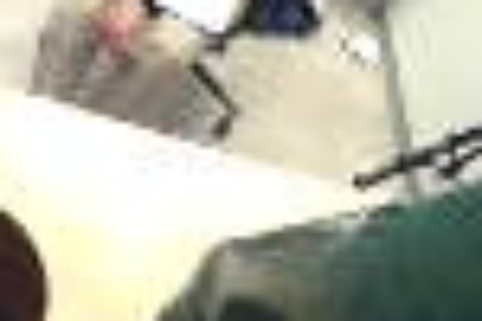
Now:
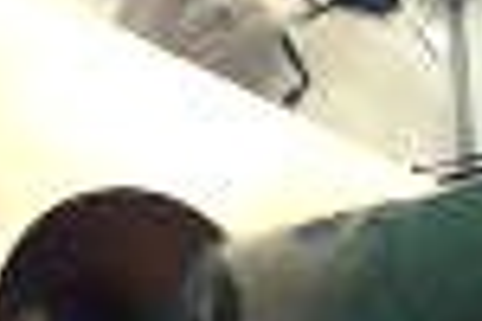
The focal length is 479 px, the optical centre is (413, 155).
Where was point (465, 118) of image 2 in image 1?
[399, 121]
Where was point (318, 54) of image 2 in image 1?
[240, 83]
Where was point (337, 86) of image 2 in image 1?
[267, 110]
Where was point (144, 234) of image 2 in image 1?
out of view
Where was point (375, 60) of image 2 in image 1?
[303, 79]
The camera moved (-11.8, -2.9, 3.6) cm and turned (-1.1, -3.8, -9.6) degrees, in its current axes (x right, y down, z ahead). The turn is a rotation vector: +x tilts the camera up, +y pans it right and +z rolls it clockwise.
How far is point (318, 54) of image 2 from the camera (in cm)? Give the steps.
In image 1: (240, 83)
Lens distortion: too large to triangulate
Estimated depth ~ 169.8 cm
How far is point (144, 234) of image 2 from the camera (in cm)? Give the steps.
In image 1: out of view, so can't triangulate
Estimated depth ~ 18.9 cm
